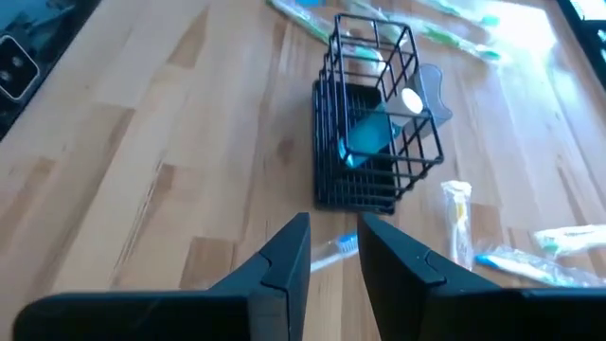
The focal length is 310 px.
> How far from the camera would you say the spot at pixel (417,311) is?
approx. 6.2cm
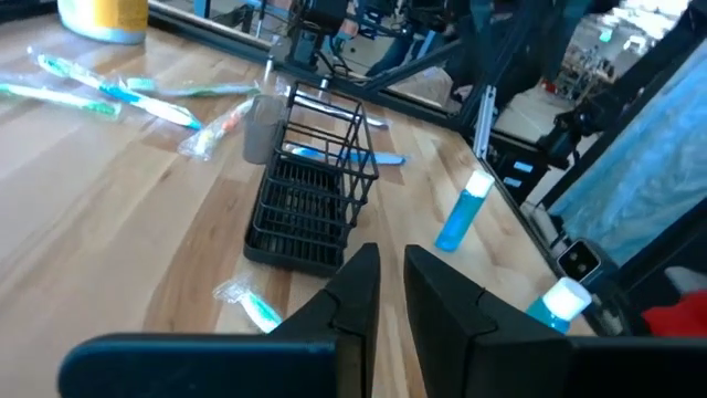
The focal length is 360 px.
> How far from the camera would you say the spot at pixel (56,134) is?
approx. 32.4cm
